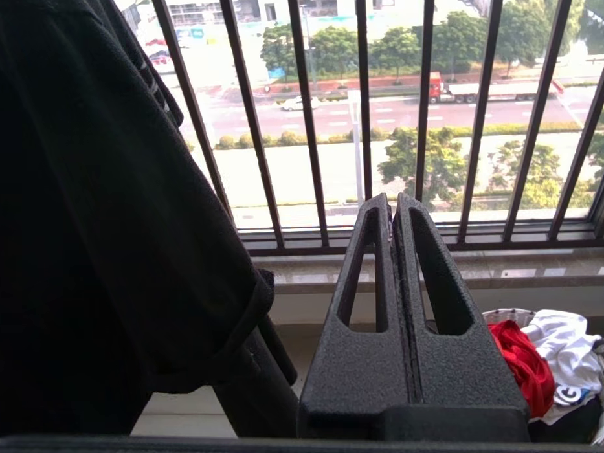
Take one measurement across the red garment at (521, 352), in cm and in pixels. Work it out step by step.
Actual size ≈ 19.6 cm
Edge pixels: (506, 320), (548, 410)
Size in the image = sqrt((548 - 506)^2 + (410 - 320)^2) = 99 px
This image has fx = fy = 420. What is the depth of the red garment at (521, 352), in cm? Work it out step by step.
Distance from the camera = focal length * actual size / size in the image = 420 * 19.6 / 99 = 83.2 cm
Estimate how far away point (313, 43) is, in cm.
82.3
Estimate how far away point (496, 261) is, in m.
1.170
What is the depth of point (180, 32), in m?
0.808
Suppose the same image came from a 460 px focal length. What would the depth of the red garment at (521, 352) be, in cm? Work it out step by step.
Distance from the camera = focal length * actual size / size in the image = 460 * 19.6 / 99 = 91.1 cm
